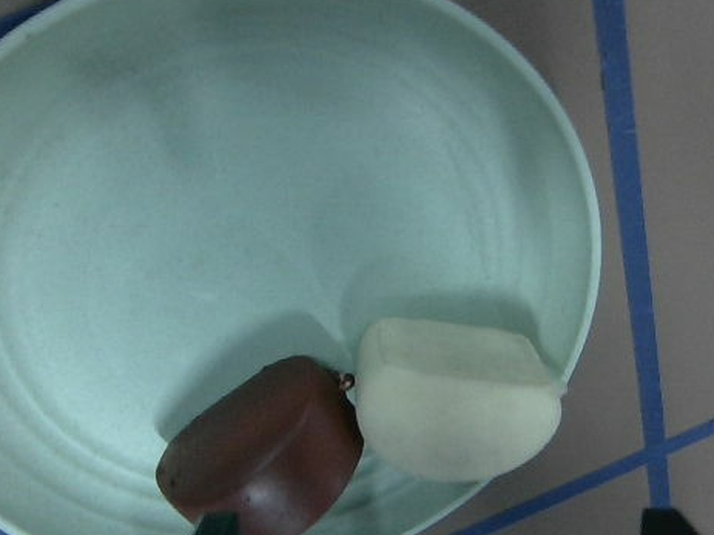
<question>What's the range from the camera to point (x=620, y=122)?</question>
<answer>Maybe 22.6 centimetres.</answer>
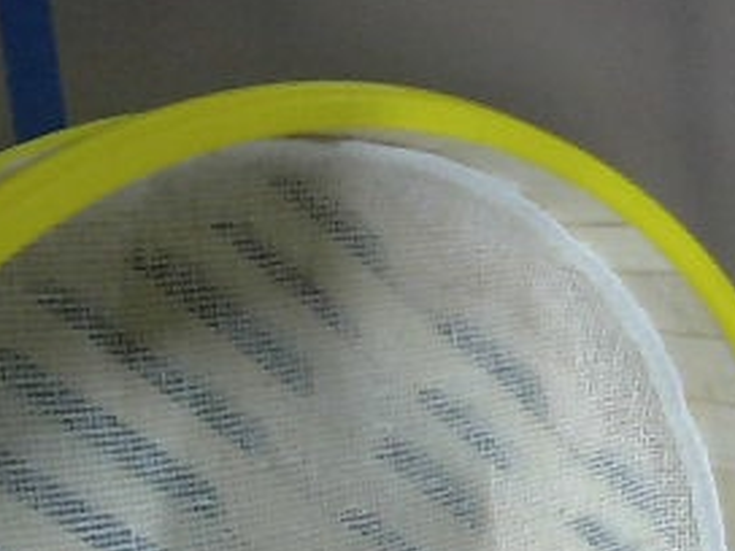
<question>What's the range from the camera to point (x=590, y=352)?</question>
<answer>Maybe 25.9 centimetres.</answer>
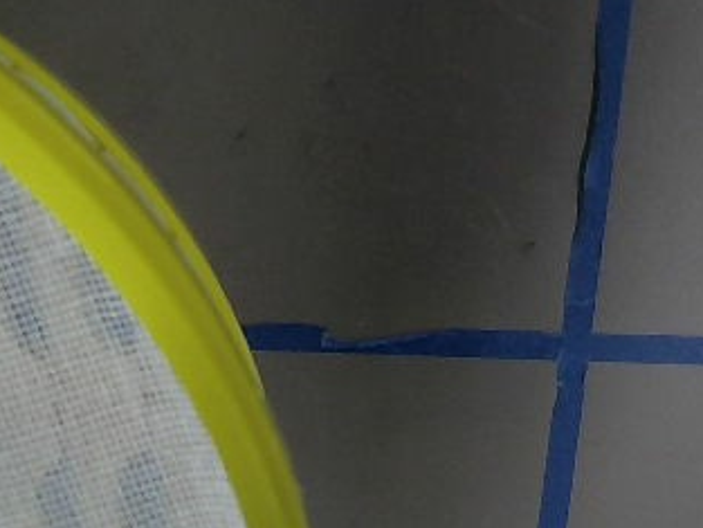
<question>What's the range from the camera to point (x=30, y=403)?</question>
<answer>Maybe 15.6 centimetres.</answer>
